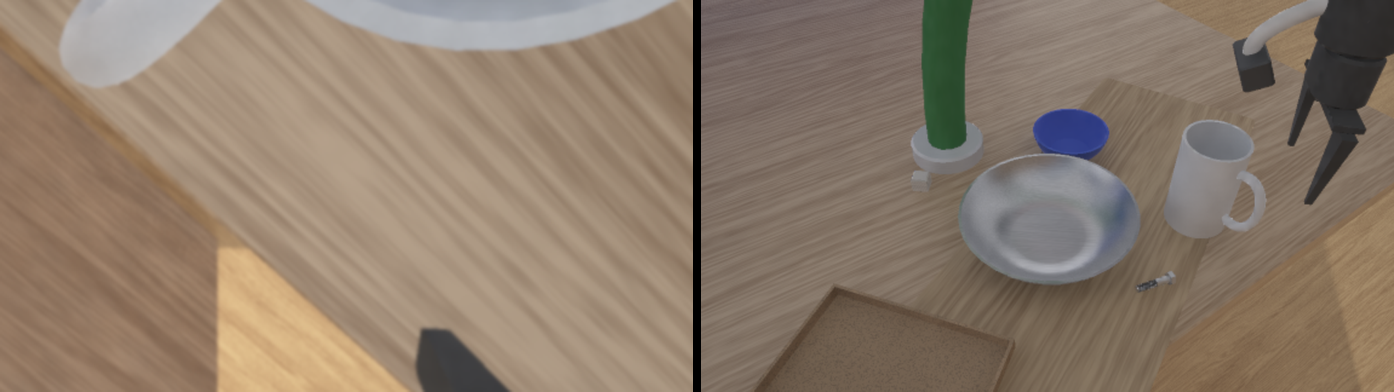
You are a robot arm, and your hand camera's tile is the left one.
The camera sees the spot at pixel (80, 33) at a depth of 4.3 inches.
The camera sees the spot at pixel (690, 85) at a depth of 8.8 inches.
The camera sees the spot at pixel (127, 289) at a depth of 35.0 inches.
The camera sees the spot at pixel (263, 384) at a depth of 51.7 inches.
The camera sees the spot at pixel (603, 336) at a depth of 10.0 inches.
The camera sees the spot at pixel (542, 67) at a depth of 8.5 inches.
